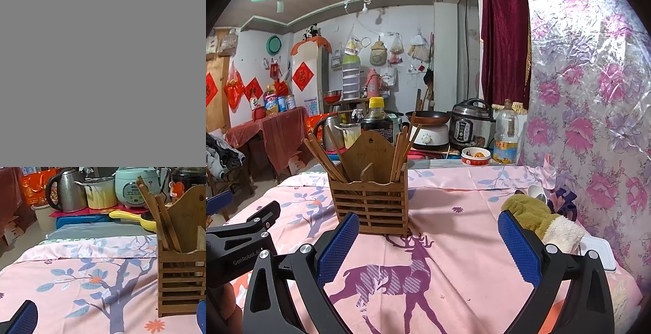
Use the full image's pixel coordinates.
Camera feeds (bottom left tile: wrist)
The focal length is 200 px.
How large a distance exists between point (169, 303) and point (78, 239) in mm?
437

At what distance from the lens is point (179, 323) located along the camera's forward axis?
279mm

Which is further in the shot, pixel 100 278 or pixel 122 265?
pixel 122 265

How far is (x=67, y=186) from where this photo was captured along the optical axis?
963 millimetres

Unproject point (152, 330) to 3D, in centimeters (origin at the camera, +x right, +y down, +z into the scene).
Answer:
(7.3, 12.2, 27.8)

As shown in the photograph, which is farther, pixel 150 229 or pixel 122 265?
pixel 150 229

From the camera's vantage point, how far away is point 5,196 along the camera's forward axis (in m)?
1.722

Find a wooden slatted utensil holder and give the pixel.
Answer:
(204, 275)

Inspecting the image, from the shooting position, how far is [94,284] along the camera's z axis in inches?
16.01

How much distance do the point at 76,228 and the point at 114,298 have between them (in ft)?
1.660

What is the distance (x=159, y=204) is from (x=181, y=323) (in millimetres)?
191

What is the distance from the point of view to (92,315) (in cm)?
32.3

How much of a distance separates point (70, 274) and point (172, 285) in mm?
252

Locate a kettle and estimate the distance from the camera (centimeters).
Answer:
[65, 191], 97.7 centimeters

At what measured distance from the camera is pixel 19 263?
0.540 meters

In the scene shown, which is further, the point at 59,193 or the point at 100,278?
the point at 59,193

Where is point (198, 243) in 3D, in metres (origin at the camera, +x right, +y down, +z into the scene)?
(0.150, -0.010, 0.287)

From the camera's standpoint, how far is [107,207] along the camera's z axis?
97.8 centimetres

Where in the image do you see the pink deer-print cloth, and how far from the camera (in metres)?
(84, 284), 0.409 metres

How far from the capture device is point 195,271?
25.9 centimetres
